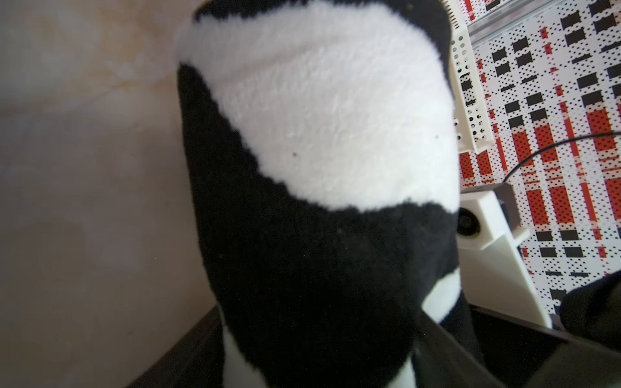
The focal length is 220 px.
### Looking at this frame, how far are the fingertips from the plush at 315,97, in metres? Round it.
About 0.08 m.

